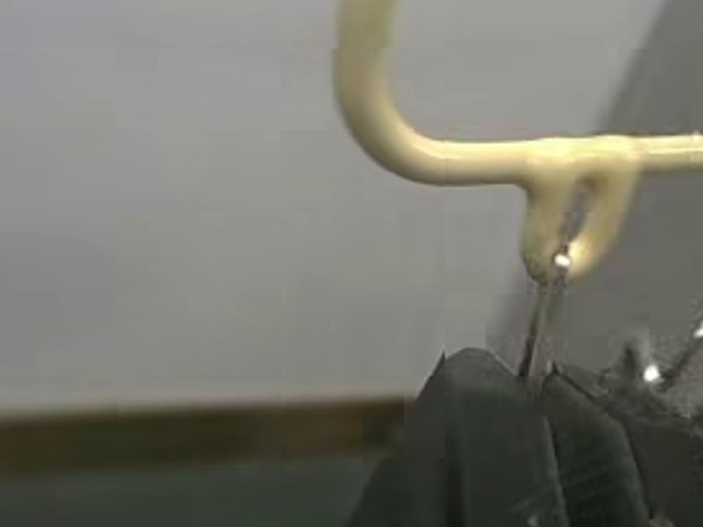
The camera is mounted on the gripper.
Depth check: which is nearer the camera, the surface at x=545, y=244 or the surface at x=479, y=408? Tell me briefly. The surface at x=479, y=408 is closer.
Depth check: which is nearer the camera, the surface at x=694, y=157 or the surface at x=676, y=420? Tell me briefly. The surface at x=676, y=420 is closer.
How far does the surface at x=463, y=367 lie from the point of view of this shot? Tell me briefly. Depth: 9.0 cm.
What is the true 3D distance from the surface at x=515, y=167 to the surface at x=694, y=157? Tell me briefly. 3.2 cm or so.
What's the camera's distance to the surface at x=515, y=167? Tell me briefly. Its depth is about 10.5 cm.
